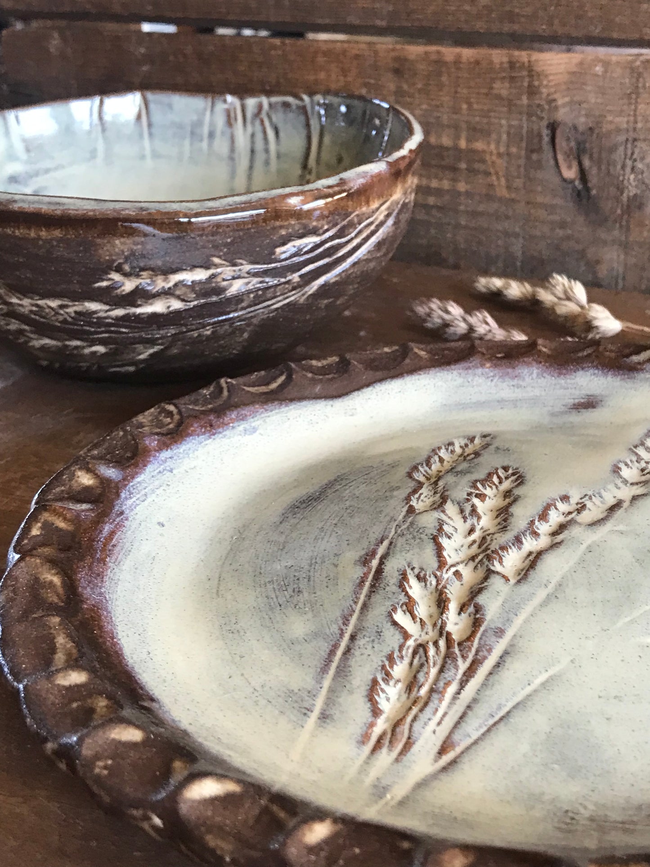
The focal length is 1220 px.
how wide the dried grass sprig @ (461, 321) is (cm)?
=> 1.0 cm.
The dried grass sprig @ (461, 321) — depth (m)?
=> 0.409 m.
